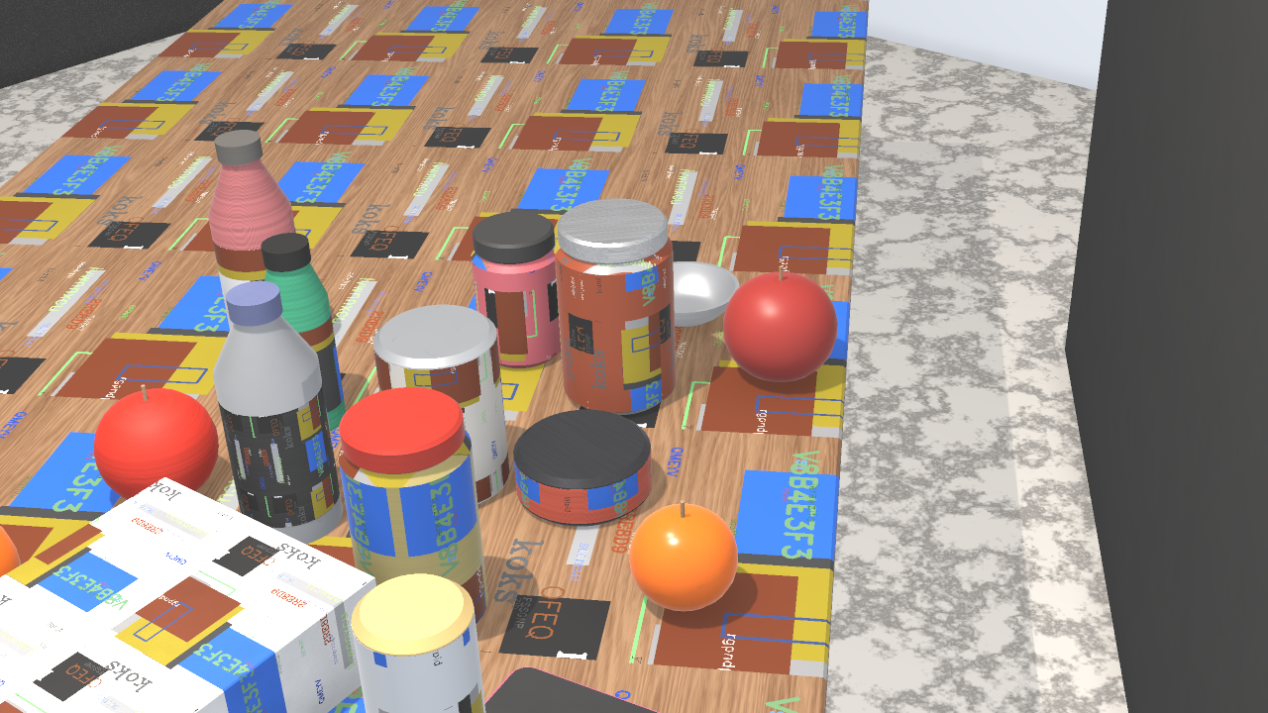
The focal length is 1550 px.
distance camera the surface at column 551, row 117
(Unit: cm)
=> 151.1 cm
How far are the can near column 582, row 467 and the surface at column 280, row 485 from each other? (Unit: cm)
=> 17.8 cm
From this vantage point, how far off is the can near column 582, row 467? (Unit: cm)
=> 93.0 cm
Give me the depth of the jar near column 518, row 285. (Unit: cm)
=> 106.1 cm
